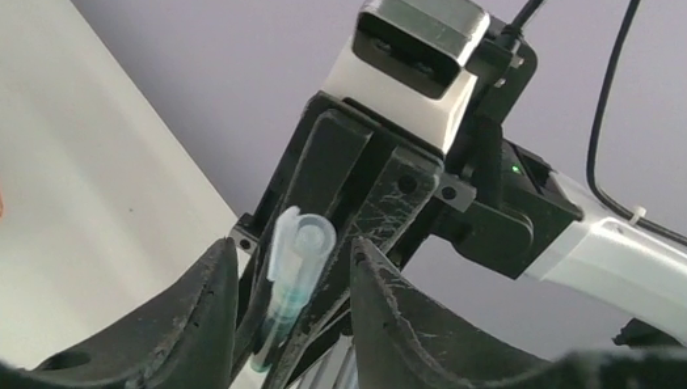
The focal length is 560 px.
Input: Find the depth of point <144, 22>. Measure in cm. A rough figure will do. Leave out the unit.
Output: 77
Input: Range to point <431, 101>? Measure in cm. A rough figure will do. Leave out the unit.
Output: 23
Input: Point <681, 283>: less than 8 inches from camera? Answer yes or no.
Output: no
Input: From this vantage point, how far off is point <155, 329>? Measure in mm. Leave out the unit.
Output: 85
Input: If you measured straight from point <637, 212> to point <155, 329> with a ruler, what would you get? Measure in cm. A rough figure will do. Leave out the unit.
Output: 38
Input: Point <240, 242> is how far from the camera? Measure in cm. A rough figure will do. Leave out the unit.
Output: 27
